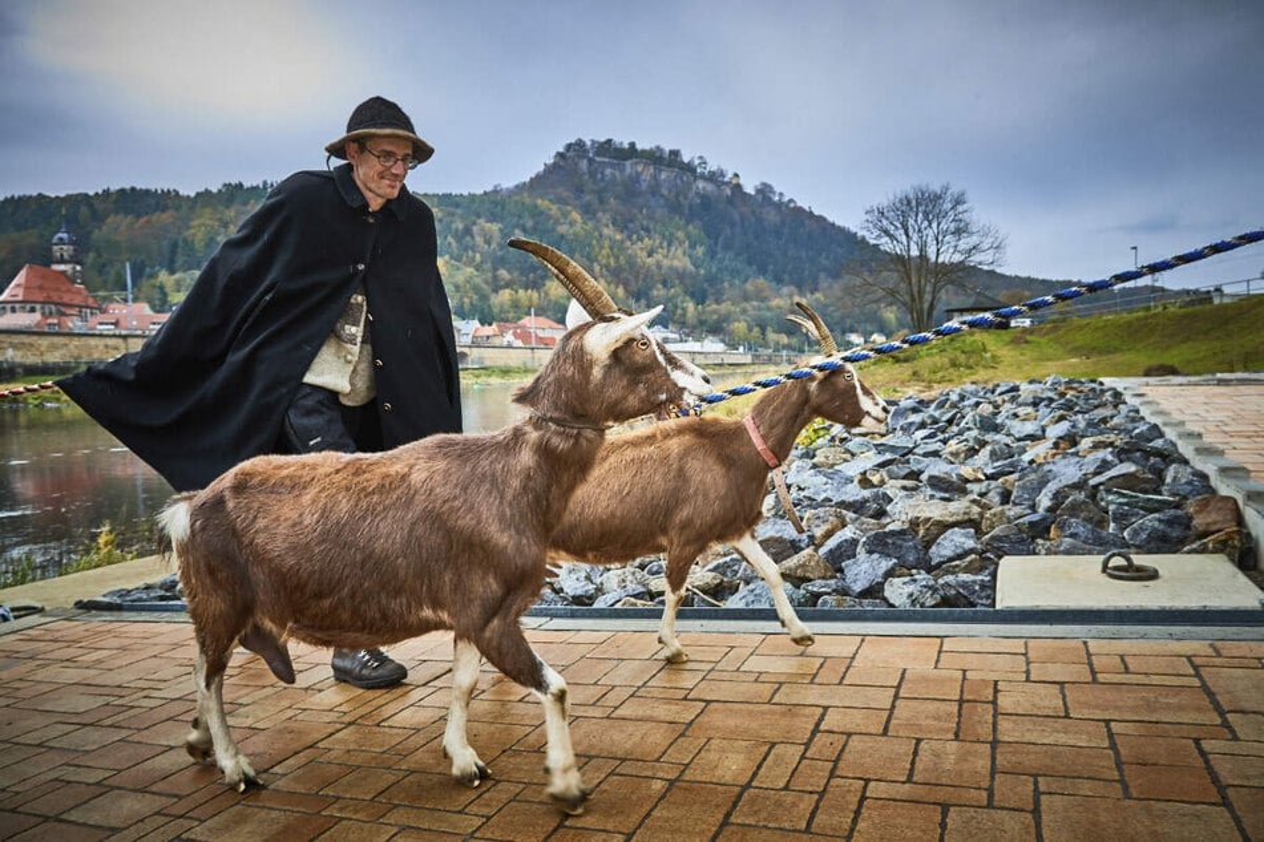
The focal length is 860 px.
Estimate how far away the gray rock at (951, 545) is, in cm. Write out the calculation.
Edges: (928, 554), (978, 538)
Physical span ≈ 33.9 cm
Apparent span = √((978 - 928)² + (554 - 538)²) = 52 px
Distance from the camera = focal length × physical span / apparent span = 860 × 33.9 / 52 = 560.7 cm
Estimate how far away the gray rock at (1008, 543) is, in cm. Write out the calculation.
Edges: (981, 543), (1031, 537)
Physical span ≈ 33.1 cm
Apparent span = √((1031 - 981)² + (543 - 537)²) = 50 px
Distance from the camera = focal length × physical span / apparent span = 860 × 33.1 / 50 = 569.3 cm
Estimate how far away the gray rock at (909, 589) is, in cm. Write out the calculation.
Edges: (883, 594), (941, 590)
Physical span ≈ 32.7 cm
Apparent span = √((941 - 883)² + (594 - 590)²) = 58 px
Distance from the camera = focal length × physical span / apparent span = 860 × 32.7 / 58 = 484.9 cm
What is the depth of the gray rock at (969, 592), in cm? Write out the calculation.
Edges: (936, 580), (994, 580)
Physical span ≈ 33.0 cm
Apparent span = 994 - 936 = 58 px
Distance from the camera = focal length × physical span / apparent span = 860 × 33.0 / 58 = 489.3 cm
